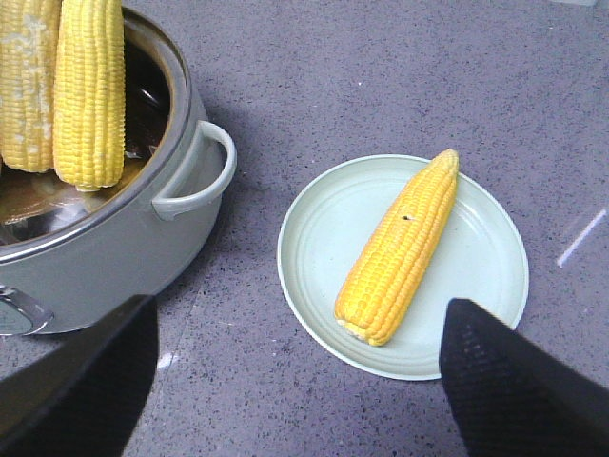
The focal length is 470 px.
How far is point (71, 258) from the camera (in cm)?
28.3
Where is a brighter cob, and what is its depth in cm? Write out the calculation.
Pixel: (382, 285)
Edge pixels: (376, 229), (431, 256)
Span in pixels = sqrt((431 - 376)^2 + (256 - 229)^2) = 61 px
Actual span ≈ 4.5 cm
Distance = focal length * actual span / span in pixels = 470 * 4.5 / 61 = 34.7 cm
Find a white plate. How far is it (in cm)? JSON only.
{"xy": [479, 264], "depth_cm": 39.1}
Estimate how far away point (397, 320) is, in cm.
34.0
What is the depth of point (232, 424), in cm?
34.0
